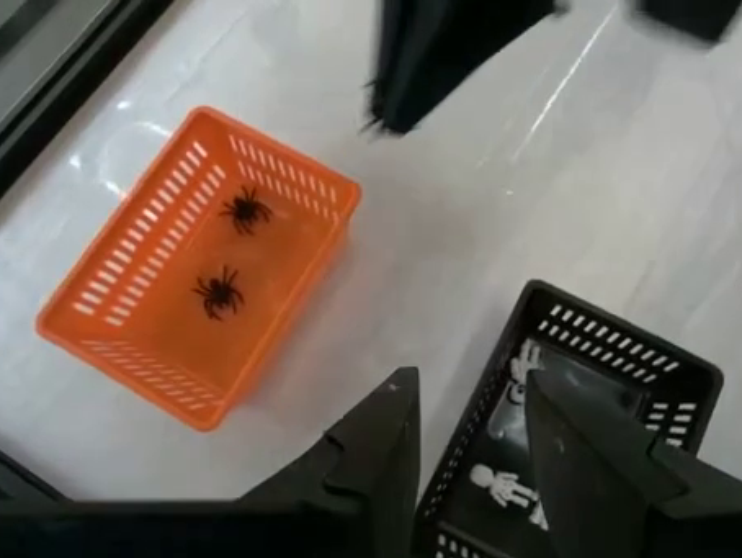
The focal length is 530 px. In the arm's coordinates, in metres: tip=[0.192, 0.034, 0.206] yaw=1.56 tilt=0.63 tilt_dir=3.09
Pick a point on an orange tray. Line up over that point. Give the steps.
Orange tray: at (214, 293)
Going straight down, the gripper lands at: (435, 432)
Offset right in the image ≈ -0.137 m
Offset up in the image ≈ 0.084 m
Image right, in the arm's axes = (cos(yaw), sin(yaw)) = (cos(1.56), sin(1.56)) = (0.011, 1.000)
Image up, in the arm's axes = (-sin(yaw), cos(yaw)) = (-1.000, 0.011)
Move = offset right · image right + offset up · image up = -0.137 · (0.011, 1.000) + 0.084 · (-1.000, 0.011) = (-0.086, -0.136) m
New position = tip + move = (0.192, 0.034) + (-0.086, -0.136) = (0.106, -0.102) m
Length of the move = √((-0.086)² + (-0.136)²) = 0.161 m
Lined up already (within 0.02 m)? 0.161 ≥ 0.02, so no
